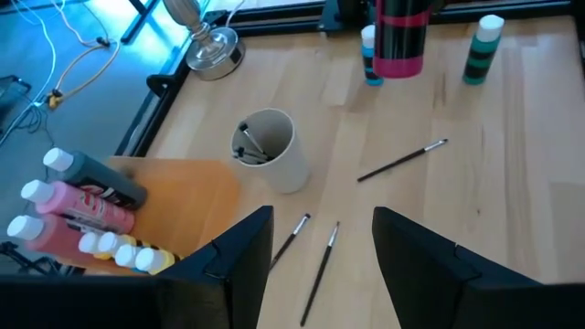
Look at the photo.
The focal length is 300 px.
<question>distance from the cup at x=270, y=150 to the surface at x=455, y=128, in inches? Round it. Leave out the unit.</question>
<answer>11</answer>
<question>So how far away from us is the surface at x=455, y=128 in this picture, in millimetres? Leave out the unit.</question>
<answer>432</answer>
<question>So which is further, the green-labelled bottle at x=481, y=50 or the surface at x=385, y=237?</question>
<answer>green-labelled bottle at x=481, y=50</answer>
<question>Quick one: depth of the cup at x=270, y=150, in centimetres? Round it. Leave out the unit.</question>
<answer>43</answer>
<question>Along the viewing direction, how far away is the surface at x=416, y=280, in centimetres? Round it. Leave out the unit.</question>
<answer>8</answer>
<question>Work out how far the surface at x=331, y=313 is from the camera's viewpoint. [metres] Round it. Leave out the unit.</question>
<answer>0.37</answer>
